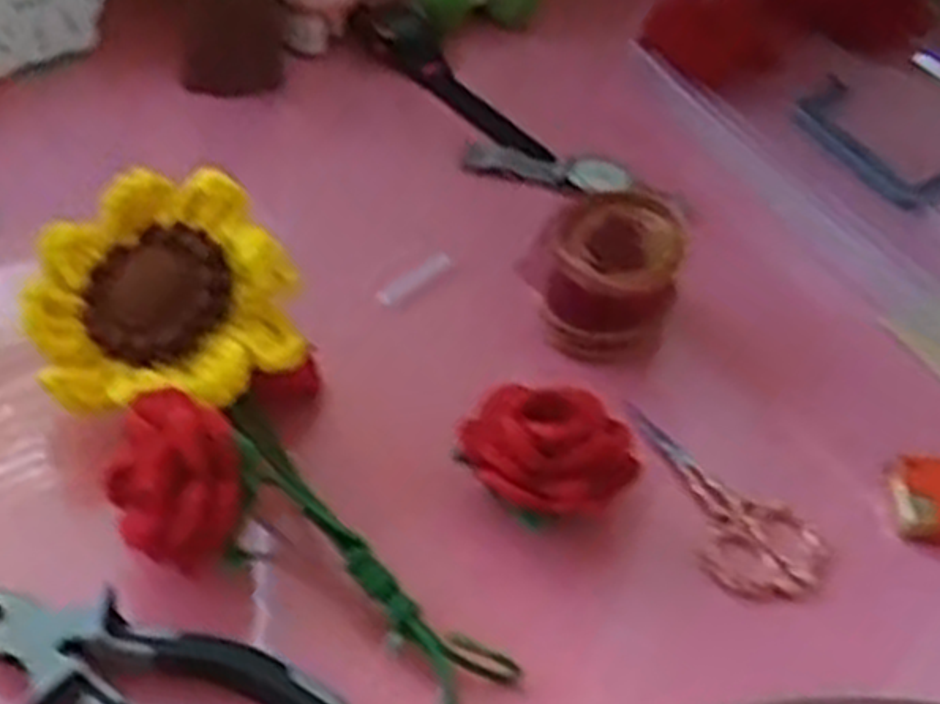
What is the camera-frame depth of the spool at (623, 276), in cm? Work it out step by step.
Edge pixels: (613, 193), (613, 362)
Real span across the line of sight ≈ 7.6 cm
Span in the image = 362 - 193 = 169 px
Focal length ≈ 1260 px
Depth = focal length × real span / span in the image = 1260 × 7.6 / 169 = 56.7 cm
